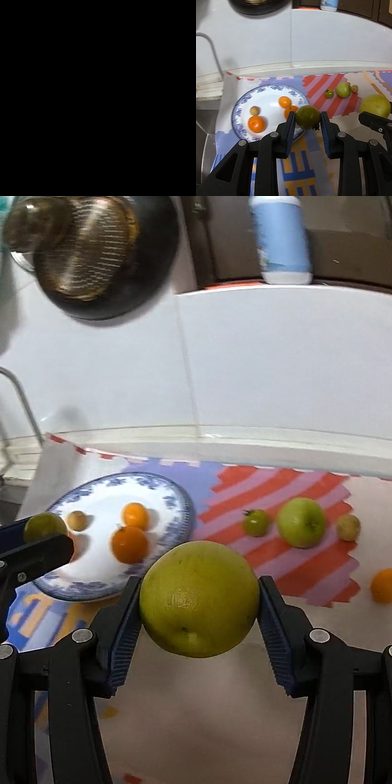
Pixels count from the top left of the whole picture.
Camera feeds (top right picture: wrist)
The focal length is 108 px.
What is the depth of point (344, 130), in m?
0.239
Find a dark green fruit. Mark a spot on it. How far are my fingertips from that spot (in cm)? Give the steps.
Where the fingertips would meet: at (307, 115), depth ≈ 13.1 cm
Dark green fruit: at (308, 116), depth ≈ 11.0 cm
Forward = object depth - fingertip depth = 11.0 - 13.1 = -2.1 cm
Right of the fingertips ≈ 0.1 cm
Down from the fingertips ≈ -0.4 cm
Total distance = sqrt(forward^2 + right^2 + down^2) = sqrt((-2.1)^2 + 0.1^2 + (-0.4)^2) = 2.1 cm
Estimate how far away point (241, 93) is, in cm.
30.5
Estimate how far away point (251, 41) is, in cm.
29.4
